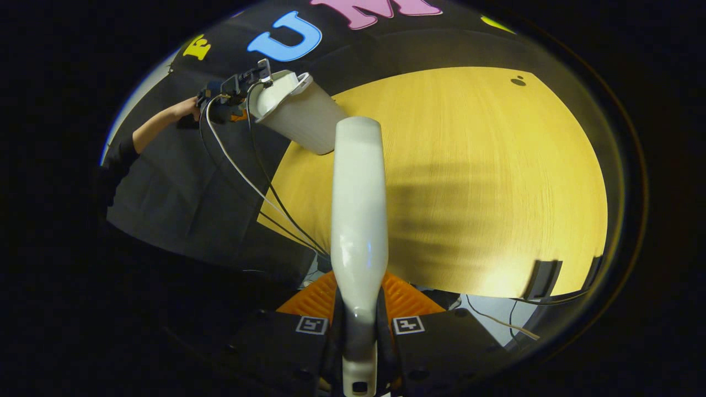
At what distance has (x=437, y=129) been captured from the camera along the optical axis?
1.087ft

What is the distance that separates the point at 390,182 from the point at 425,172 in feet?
0.249

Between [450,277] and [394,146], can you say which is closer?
[450,277]

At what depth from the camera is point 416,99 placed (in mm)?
397

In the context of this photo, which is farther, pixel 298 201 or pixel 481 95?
pixel 298 201

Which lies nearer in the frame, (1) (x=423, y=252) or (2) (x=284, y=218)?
(1) (x=423, y=252)

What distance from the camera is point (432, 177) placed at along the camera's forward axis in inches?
12.03

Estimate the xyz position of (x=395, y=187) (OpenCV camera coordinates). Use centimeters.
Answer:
(8.2, -3.6, 34.6)

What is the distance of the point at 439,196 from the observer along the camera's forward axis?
0.936 feet

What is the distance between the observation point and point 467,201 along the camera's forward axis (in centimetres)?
25.2

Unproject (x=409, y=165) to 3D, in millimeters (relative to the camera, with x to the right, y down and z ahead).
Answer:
(114, -88, 343)

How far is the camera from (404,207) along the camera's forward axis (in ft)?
1.043

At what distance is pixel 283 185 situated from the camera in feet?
2.206

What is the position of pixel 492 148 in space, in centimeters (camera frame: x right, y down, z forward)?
(26.5, -11.9, 24.6)

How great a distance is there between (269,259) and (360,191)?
3.914ft

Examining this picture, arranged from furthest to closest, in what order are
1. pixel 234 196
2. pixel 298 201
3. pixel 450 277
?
pixel 234 196 > pixel 298 201 > pixel 450 277

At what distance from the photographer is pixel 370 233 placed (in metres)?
0.097

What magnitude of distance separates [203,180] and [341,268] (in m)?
1.014

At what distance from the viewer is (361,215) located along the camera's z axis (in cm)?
9.9

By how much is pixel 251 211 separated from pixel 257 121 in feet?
2.431

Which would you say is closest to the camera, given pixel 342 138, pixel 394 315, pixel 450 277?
pixel 394 315

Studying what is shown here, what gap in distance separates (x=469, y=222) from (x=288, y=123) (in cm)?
46.8

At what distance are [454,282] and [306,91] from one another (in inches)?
21.35
